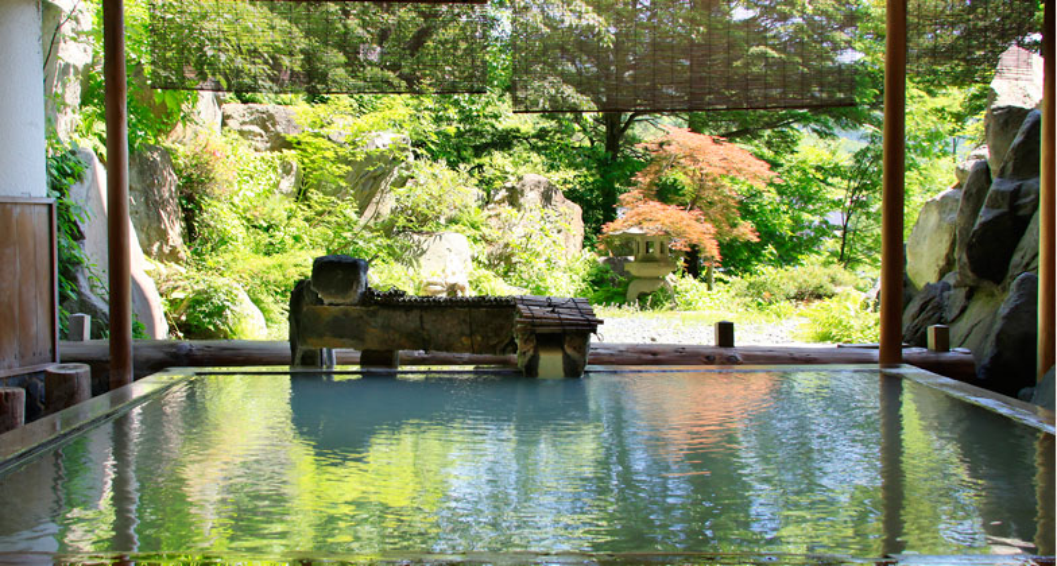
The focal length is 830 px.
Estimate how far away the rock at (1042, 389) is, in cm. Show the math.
Endpoints: (1050, 367), (1050, 411)
Physical size ≈ 21.9 cm
Apparent size = 411 − 367 = 44 px
Depth = focal length × physical size / apparent size = 830 × 21.9 / 44 = 413.1 cm
